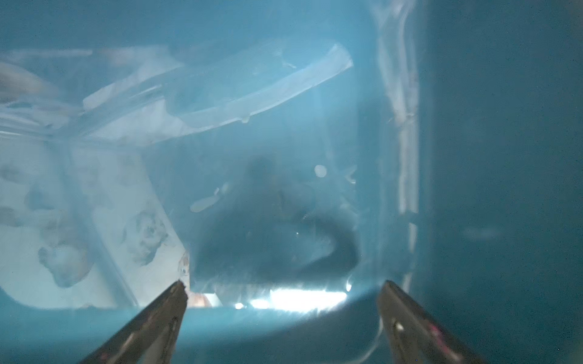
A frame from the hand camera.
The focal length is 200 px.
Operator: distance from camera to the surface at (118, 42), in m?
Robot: 0.097 metres.
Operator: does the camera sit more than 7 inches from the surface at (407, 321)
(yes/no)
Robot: No.
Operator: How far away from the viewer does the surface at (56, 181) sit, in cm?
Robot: 10.2 centimetres.
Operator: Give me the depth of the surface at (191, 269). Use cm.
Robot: 11.0 centimetres.
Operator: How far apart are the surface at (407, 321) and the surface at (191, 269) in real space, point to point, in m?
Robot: 0.103 metres.
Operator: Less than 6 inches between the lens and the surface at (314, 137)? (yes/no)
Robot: Yes.
